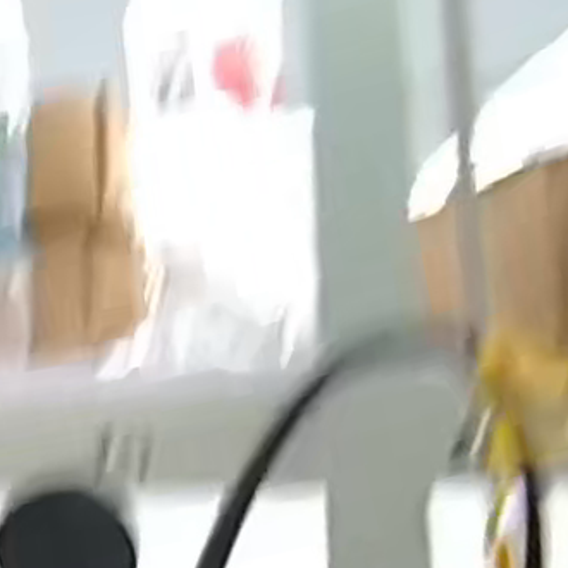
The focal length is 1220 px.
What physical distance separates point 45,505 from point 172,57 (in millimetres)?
201

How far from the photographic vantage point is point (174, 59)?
1.761 feet

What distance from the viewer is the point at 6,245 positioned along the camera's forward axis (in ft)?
1.892

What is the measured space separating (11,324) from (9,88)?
0.120m

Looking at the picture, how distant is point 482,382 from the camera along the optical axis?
27.8 cm

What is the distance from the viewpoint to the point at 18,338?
22.91 inches

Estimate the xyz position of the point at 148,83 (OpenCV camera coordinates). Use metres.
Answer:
(-0.061, -0.091, 0.548)

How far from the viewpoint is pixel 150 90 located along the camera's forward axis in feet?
1.801

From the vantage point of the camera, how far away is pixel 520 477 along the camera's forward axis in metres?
0.276

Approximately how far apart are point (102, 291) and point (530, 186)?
0.723 feet

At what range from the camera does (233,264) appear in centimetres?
55.7

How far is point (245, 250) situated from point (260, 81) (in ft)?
0.251

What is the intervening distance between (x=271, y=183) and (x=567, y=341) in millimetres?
148

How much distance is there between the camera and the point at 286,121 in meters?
0.547

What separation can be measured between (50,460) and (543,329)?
0.212 m

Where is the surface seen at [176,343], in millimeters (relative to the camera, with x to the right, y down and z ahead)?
(-50, 27, 561)

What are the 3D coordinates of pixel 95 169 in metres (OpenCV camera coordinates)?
(-0.101, -0.061, 0.648)

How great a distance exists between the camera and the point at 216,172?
1.844 feet
